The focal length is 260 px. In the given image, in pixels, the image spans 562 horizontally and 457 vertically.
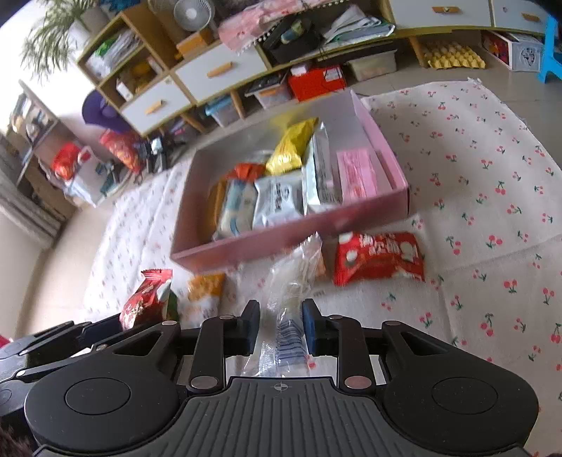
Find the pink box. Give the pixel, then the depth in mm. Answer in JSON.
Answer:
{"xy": [267, 246], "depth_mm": 258}

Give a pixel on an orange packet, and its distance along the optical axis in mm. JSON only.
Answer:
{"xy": [205, 288], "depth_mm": 270}

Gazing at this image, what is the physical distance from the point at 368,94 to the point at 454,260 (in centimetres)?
91.8

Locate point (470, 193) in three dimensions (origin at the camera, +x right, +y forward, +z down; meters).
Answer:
(0.188, 0.210, -0.049)

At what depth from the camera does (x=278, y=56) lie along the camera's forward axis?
83.9 centimetres

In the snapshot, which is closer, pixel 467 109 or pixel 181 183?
pixel 467 109

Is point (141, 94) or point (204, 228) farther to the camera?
point (141, 94)

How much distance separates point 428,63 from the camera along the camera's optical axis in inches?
31.55

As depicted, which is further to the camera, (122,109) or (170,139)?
(170,139)

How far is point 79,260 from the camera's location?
134.5cm

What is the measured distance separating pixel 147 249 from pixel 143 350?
0.354m

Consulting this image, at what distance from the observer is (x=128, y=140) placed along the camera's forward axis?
1241 mm

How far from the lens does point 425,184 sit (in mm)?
238

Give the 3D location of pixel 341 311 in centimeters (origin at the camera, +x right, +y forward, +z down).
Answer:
(5.0, 21.4, 5.9)

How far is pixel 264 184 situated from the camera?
30.2 centimetres

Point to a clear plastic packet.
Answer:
(293, 277)

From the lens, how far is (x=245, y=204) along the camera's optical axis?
29.7cm

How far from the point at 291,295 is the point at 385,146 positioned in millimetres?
187

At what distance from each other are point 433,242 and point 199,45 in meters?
1.092

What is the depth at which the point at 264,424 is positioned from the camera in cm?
4.4
